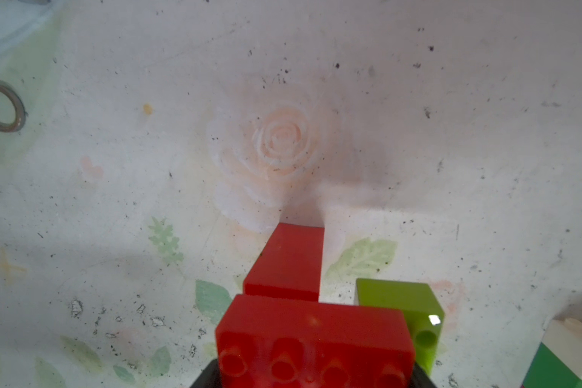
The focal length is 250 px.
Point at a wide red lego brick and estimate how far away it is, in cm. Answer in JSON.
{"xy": [323, 359], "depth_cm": 8.0}
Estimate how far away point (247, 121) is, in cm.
16.0
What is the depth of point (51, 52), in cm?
15.6
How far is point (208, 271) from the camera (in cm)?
19.2
